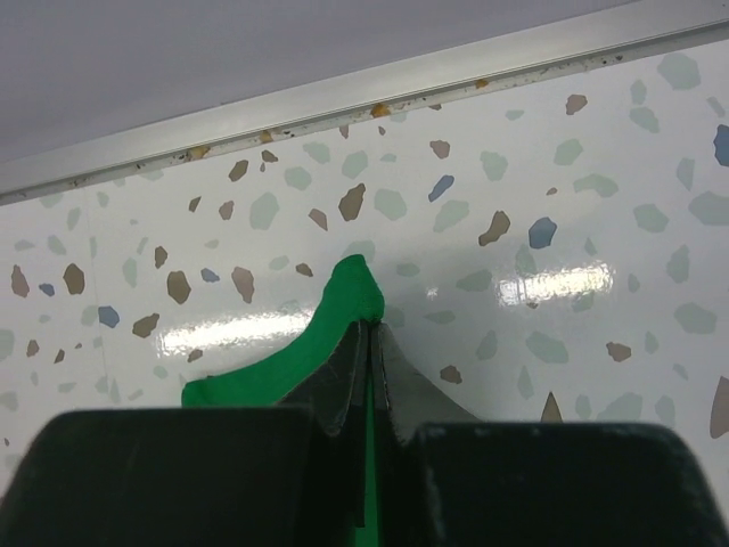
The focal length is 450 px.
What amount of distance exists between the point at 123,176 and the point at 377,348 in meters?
0.225

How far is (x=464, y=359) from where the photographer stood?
0.222 metres

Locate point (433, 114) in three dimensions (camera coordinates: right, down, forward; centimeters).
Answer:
(3.0, -8.4, 22.7)

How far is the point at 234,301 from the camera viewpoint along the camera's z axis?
0.247 metres

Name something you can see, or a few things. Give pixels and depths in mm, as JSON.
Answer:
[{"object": "green shirt", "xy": [342, 302], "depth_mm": 225}, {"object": "speckled table", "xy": [513, 171], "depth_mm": 220}, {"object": "metal rail", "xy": [342, 101], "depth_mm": 240}]

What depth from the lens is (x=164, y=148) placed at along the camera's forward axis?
0.259m

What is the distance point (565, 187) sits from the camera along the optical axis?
21.5 centimetres

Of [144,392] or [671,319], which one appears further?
[144,392]

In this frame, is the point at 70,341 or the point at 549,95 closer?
the point at 549,95

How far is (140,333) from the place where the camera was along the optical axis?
0.258m

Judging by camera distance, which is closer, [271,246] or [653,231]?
[653,231]

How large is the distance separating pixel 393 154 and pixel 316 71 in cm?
6.2

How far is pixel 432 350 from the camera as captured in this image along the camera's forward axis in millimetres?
225

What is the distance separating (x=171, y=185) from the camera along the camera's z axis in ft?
0.839

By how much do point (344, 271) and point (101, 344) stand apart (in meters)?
0.155

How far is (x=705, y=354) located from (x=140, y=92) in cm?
30.8

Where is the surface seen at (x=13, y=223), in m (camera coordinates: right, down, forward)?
(-0.226, -0.035, 0.277)

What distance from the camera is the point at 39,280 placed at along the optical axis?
0.893 feet
